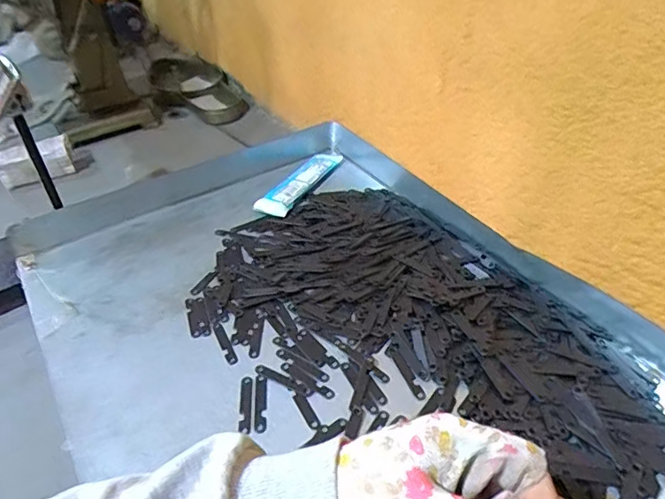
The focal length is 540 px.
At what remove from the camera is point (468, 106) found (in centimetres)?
143.2

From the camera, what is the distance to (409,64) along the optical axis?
165.8cm

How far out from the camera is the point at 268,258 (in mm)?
541

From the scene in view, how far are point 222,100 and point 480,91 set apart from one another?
1653 mm

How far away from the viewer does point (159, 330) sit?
0.48 m

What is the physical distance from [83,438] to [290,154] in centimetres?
41.0

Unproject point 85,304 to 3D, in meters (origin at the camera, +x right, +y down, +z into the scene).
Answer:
(-0.234, 0.052, 0.508)

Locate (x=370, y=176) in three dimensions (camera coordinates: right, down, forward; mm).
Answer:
(45, -88, 649)

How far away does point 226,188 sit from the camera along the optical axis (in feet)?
2.11

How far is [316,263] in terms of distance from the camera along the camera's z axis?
20.86 inches

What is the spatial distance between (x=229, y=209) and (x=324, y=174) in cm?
12.3

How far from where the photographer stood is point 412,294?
0.48 meters

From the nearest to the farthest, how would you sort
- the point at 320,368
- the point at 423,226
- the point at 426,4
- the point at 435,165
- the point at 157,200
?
the point at 320,368, the point at 423,226, the point at 157,200, the point at 426,4, the point at 435,165

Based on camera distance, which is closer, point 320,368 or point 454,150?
point 320,368

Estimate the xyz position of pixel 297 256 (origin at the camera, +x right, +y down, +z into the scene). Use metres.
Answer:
(-0.035, 0.007, 0.539)

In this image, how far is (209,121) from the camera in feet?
8.63

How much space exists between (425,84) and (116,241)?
4.157 feet

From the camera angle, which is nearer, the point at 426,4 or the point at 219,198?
the point at 219,198

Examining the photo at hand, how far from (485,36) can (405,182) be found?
0.87m

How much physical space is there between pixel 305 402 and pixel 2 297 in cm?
151.8

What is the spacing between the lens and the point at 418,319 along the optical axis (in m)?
0.46

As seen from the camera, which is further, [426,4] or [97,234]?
[426,4]

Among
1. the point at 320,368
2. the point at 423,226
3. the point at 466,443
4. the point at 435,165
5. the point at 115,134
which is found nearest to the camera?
the point at 466,443
